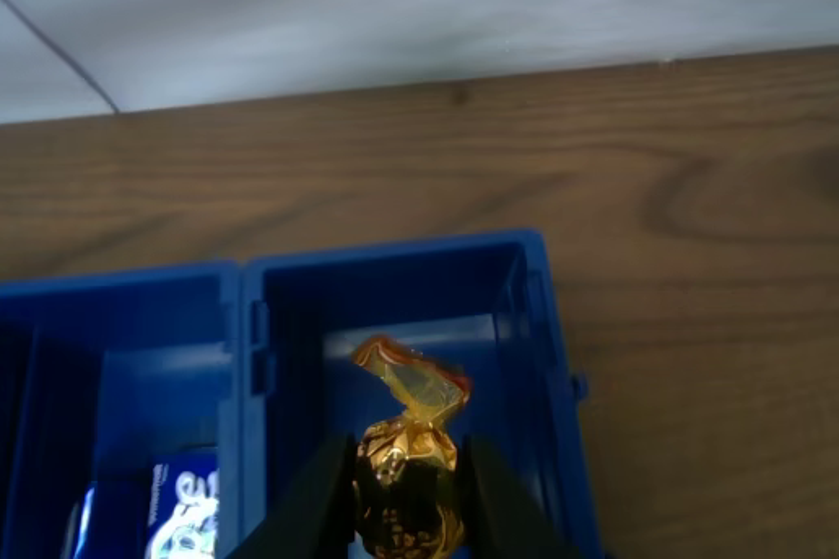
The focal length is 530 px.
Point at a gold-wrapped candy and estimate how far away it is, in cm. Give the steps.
Location: (410, 512)
Endpoints: (358, 447), (454, 447)
Apparent size = 454 − 358 = 96 px
True size ≈ 1.6 cm
Distance from the camera = focal length × true size / apparent size = 530 × 1.6 / 96 = 8.8 cm
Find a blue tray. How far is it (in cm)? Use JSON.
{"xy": [452, 293], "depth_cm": 21.5}
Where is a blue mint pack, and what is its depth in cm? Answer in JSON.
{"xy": [182, 504], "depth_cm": 19.6}
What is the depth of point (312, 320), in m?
0.23
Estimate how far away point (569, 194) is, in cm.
27.5
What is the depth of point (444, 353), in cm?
24.1
